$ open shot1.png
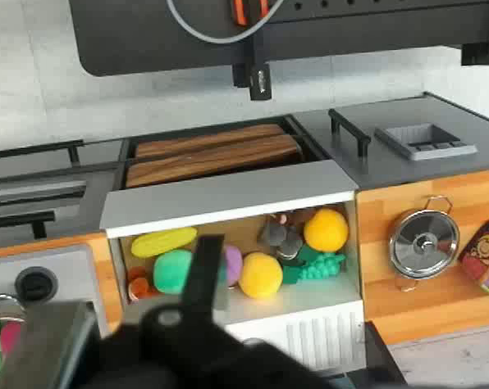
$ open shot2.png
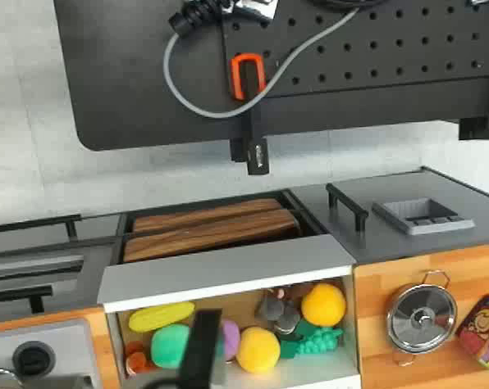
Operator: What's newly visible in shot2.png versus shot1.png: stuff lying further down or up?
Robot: Up
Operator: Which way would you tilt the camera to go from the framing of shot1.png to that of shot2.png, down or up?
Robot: Up
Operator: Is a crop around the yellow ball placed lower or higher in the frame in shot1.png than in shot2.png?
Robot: Higher
